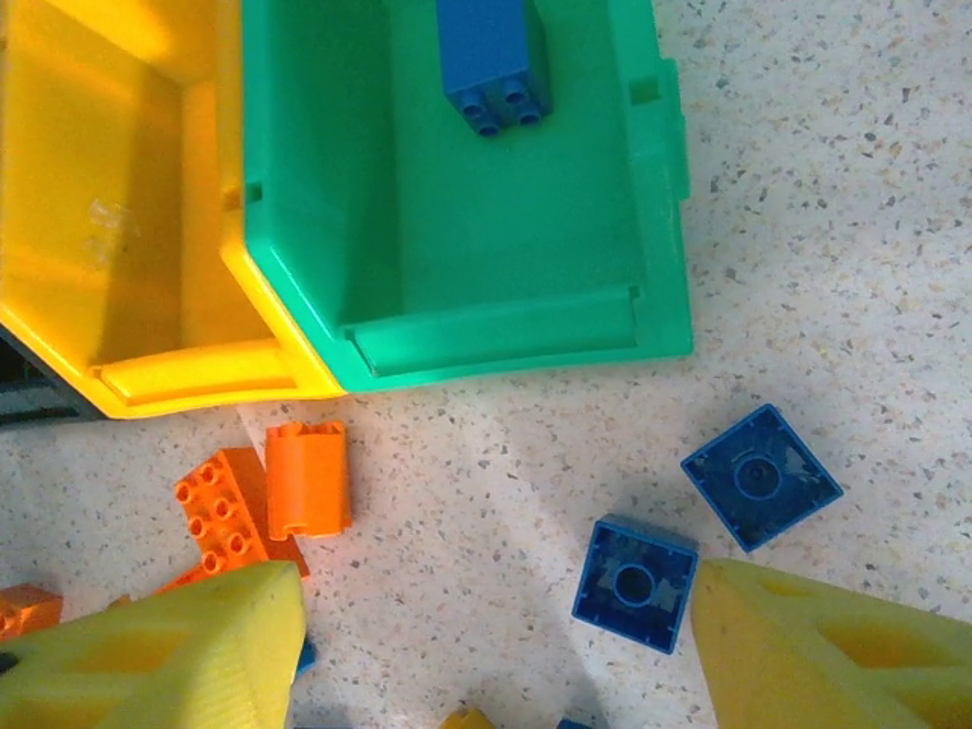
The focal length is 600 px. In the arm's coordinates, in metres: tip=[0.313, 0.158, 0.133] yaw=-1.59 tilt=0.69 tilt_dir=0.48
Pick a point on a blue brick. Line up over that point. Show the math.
Blue brick: pixel (635, 583)
Spot straight below the gripper: (615, 518)
Error right in the picture ~ 0.005 m
Error up in the picture ~ -0.020 m
Picture right, in the arm's axes = (cos(yaw), sin(yaw)) = (cos(-1.59), sin(-1.59)) = (-0.019, -1.000)
Picture up, in the arm's axes = (-sin(yaw), cos(yaw)) = (1.000, -0.019)
Move = error right * picture right + error up * picture up = 0.005 * (-0.019, -1.000) + (-0.020) * (1.000, -0.019) = (-0.020, -0.005) m
Target = tip + move = (0.313, 0.158) + (-0.020, -0.005) = (0.293, 0.153) m
Length of the move = sqrt((-0.020)**2 + (-0.005)**2) = 0.021 m
Lined up to begin with (within 0.02 m)? 0.021 >= 0.02, so no
